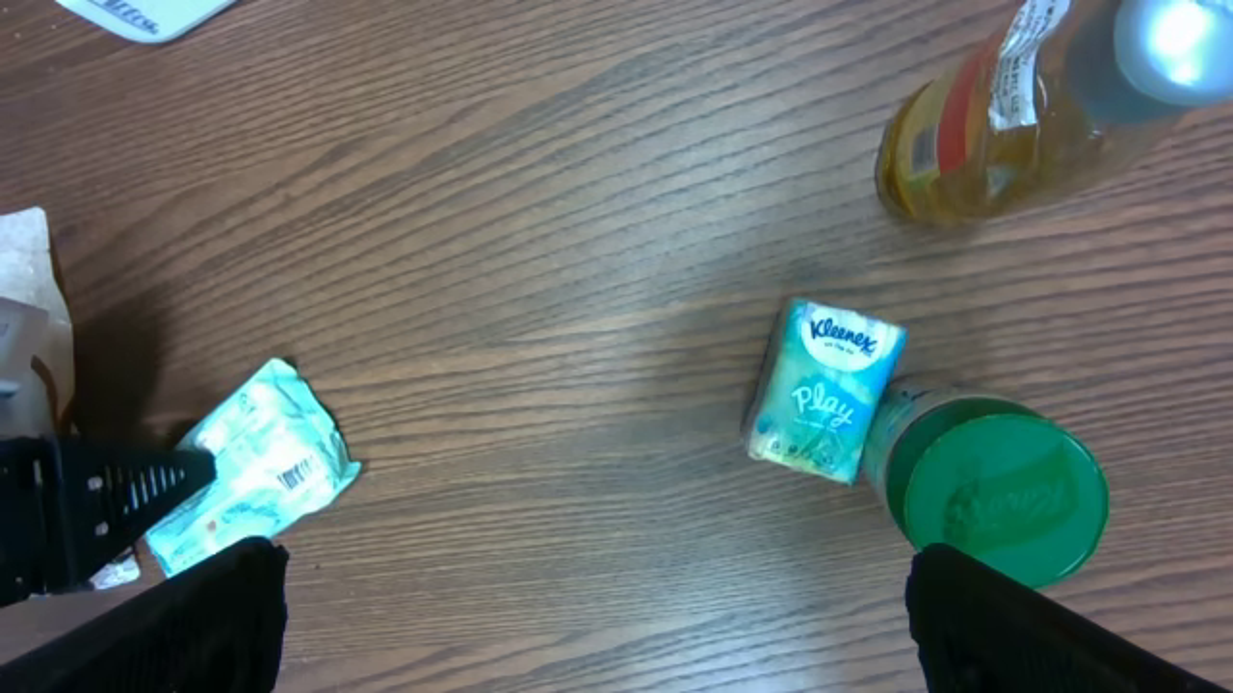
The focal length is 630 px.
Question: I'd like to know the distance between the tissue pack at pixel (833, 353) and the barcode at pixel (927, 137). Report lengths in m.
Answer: 0.091

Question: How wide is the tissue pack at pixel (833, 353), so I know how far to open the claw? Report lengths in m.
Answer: 0.049

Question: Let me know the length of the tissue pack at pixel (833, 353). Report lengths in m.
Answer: 0.073

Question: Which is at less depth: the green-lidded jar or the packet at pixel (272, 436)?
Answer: green-lidded jar

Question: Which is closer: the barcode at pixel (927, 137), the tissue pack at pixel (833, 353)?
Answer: barcode

